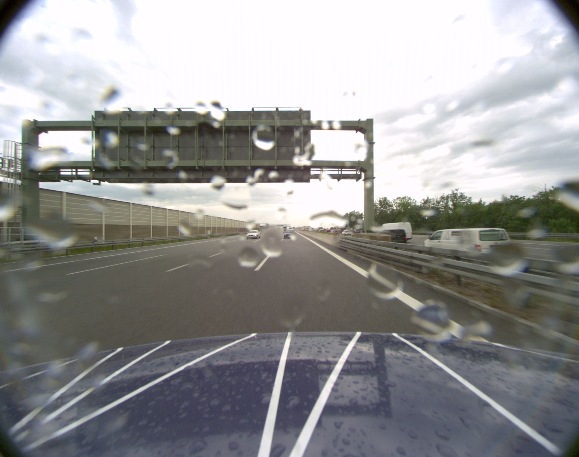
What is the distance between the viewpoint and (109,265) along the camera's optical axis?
1043 cm

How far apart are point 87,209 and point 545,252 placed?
137ft

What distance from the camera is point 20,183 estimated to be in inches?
582

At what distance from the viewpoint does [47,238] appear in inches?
711

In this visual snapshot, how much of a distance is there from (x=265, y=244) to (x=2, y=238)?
19.1 metres

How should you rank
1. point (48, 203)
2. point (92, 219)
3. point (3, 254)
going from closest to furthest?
point (3, 254)
point (48, 203)
point (92, 219)

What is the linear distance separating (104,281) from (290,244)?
14482 mm

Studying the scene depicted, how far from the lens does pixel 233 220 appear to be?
7550cm

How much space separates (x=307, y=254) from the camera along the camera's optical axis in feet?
41.8

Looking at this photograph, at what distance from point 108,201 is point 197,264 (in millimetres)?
22736

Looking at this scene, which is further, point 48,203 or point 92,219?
point 92,219

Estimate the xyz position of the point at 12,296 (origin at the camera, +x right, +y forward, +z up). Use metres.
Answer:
(-7.60, 5.56, -1.80)

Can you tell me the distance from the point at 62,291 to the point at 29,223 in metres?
16.1

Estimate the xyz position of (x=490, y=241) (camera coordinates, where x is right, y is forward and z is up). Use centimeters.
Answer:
(1013, 1032, -56)

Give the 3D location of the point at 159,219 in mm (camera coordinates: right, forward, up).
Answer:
(-21647, 33672, 1782)

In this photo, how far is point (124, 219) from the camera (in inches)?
1048

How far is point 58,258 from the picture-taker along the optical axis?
1409cm

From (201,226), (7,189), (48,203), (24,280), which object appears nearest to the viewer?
(24,280)

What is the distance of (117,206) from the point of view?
2556 cm

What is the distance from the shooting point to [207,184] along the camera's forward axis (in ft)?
56.3

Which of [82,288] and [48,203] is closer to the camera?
[82,288]

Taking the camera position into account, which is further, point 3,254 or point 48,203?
point 48,203

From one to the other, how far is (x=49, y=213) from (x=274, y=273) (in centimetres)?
2392
